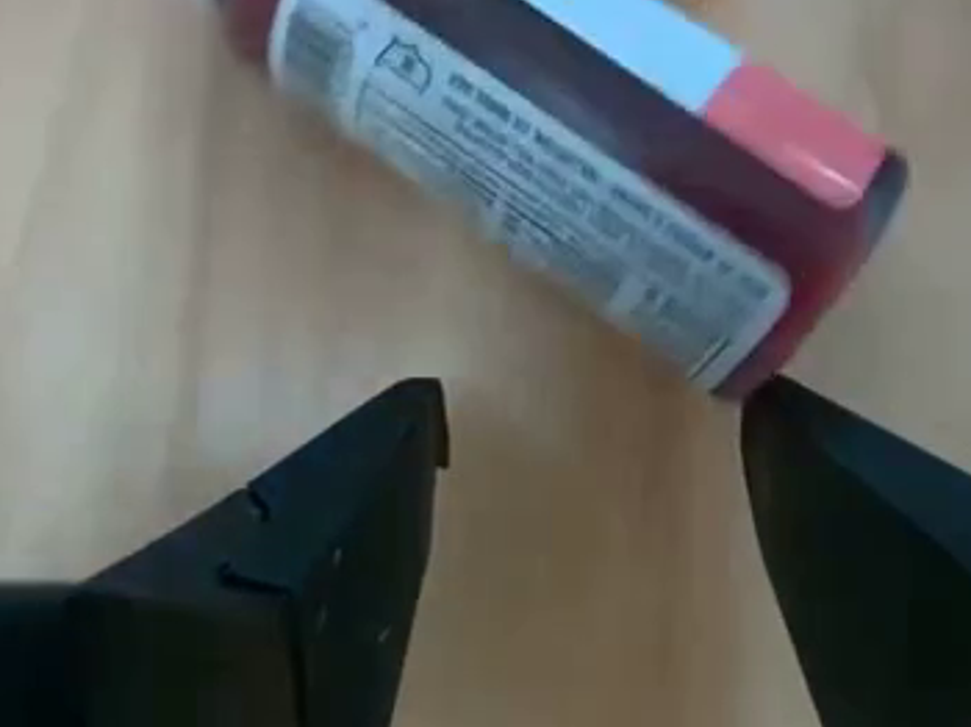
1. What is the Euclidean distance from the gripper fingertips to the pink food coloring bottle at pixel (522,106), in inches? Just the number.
1.6
